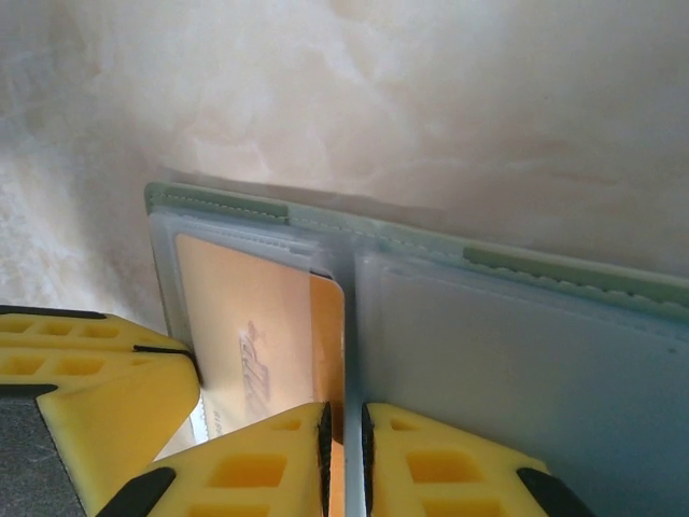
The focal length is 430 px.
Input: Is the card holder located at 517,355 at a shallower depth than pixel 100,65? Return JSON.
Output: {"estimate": true}
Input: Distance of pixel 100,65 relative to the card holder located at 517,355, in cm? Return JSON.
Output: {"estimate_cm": 14.5}
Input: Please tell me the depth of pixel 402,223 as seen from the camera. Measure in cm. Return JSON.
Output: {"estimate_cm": 8.0}
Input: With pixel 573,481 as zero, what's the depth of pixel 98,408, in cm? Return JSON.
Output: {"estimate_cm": 2.7}
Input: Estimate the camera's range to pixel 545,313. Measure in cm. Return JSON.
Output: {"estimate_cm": 6.6}
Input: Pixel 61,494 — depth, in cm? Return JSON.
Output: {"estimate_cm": 9.5}
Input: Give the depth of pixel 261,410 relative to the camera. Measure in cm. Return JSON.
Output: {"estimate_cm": 11.6}
